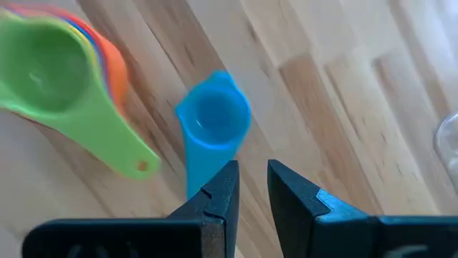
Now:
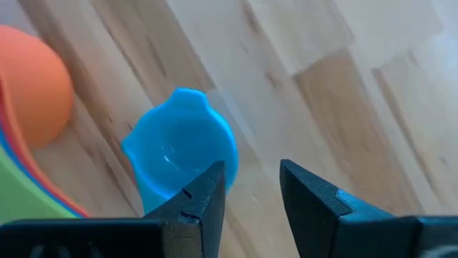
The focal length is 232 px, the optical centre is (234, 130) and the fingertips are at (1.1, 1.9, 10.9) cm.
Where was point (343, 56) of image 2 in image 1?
[307, 57]
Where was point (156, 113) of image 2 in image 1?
[199, 90]
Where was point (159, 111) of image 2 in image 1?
[201, 89]
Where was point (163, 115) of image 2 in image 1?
[203, 92]
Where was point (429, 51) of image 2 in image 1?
[353, 57]
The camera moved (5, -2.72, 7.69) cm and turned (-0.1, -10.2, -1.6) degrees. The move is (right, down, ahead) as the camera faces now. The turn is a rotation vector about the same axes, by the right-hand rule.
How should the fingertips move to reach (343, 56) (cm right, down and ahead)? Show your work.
Match in image 1: (307, 57)
Lens distortion: small
Corrected for the turn = (307, 57) rotated by (0.1, 10.2, 1.6) degrees = (358, 54)
Shift in x = 358 - 343 = 15 px
Pixels from centre = 358 - 234 = 124 px
Depth = (focal length × move right - pixels from centre × move ahead) / shift = (232 × 5 - 124 × 7.69) / 15 = (1160 - 953.56) / 15 = 206.44 / 15 = 13.8 cm
Right of the camera = (x - centre x) × depth / focal length = (343 - 234) × 13.8 / 232 = 6.5 cm
Down from the camera = (y - centre y) × depth / focal length = (56 - 130) × 13.8 / 232 = -4.4 cm
From the fingertips = (right, down, depth) - fingertips = (6.5, -4.4, 13.8) - (1.1, 1.9, 10.9) = (5.4, -6.3, 2.9) cm
Between the fingers? no
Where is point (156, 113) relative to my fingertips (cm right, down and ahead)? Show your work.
Match in image 1: (199, 90)
Lens distortion: small
Corrected for the turn = (199, 90) rotated by (0.1, 10.2, 1.6) degrees = (242, 90)
Shift in x = 242 - 156 = 86 px
Pixels from centre = 242 - 234 = 8 px
Depth = (focal length × move right - pixels from centre × move ahead) / shift = (232 × 5 - 8 × 7.69) / 86 = (1160 - 61.52) / 86 = 1098.48 / 86 = 12.8 cm
Right of the camera = (x - centre x) × depth / focal length = (156 - 234) × 12.8 / 232 = -4.3 cm
Down from the camera = (y - centre y) × depth / focal length = (113 - 130) × 12.8 / 232 = -0.9 cm
From the fingertips = (right, down, depth) - fingertips = (-4.3, -0.9, 12.8) - (1.1, 1.9, 10.9) = (-5.4, -2.8, 1.9) cm
Between the fingers? no
